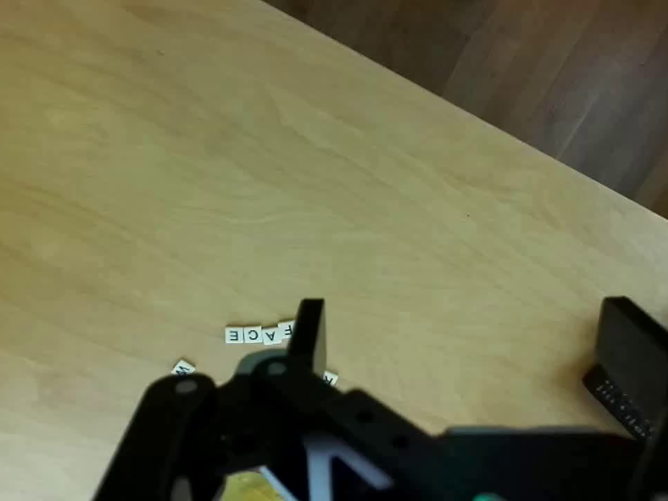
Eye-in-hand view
Please tell me the depth of the table at 371,194 as seen from the camera. Reply in plain English.
Looks like 0.510 metres.

Depth reading at the spot at 568,387? Reply in plain English.
That's 0.576 metres.

What's the as-the-crow-flies distance from the table at 371,194 to the spot at 44,182? Reply in plain English.
Around 0.318 metres.

For this image, determine the depth of the spot at 583,111. Reply in plain English.
Around 1.201 metres.

Out of the spot at 521,449 and the spot at 553,137, which is closer in? Reply in plain English.
Pretty sure it's the spot at 521,449.

Which object, the spot at 600,345 or the spot at 587,148, has more distance to the camera? Reply in plain English.
Looks like the spot at 587,148.

Estimate the distance between the camera and the spot at 44,182. Reply in plain English.
0.516 metres from the camera.

How long would a straight line from the spot at 587,148 to the spot at 568,387 be? Reply in plain English.
approx 0.848 metres

